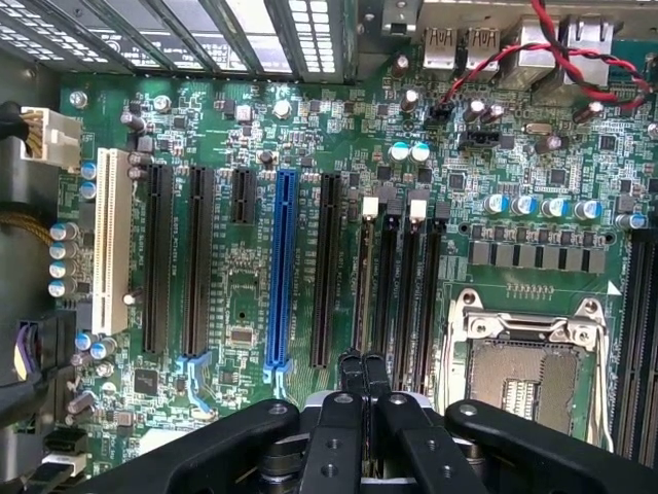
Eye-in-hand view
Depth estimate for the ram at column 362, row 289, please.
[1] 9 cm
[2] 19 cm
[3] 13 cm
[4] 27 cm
[2]
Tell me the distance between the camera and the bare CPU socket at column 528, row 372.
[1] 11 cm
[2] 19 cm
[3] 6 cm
[2]
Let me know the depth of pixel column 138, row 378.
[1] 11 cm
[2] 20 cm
[2]
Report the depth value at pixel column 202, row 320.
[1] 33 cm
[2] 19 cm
[2]
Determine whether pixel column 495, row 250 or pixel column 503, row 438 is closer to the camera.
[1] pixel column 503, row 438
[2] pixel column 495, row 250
[1]
